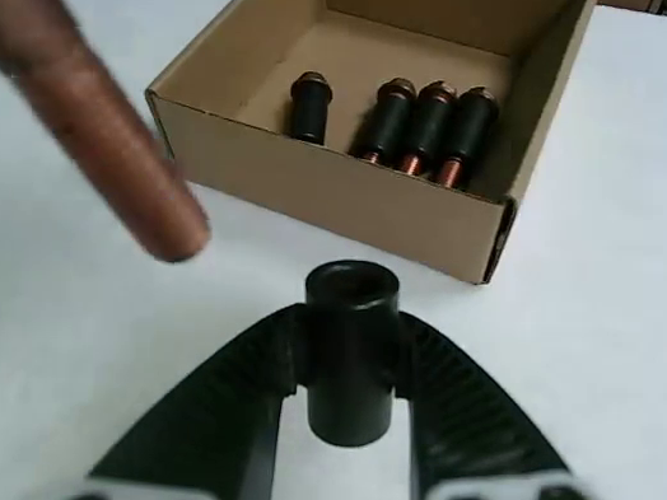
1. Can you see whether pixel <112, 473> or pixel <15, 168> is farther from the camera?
Comparing how far pixel <112, 473> and pixel <15, 168> are from the camera, the farther is pixel <15, 168>.
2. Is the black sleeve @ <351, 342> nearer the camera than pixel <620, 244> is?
Yes
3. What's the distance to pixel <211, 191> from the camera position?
Relative to the camera, pixel <211, 191> sits at a depth of 27.6 cm.
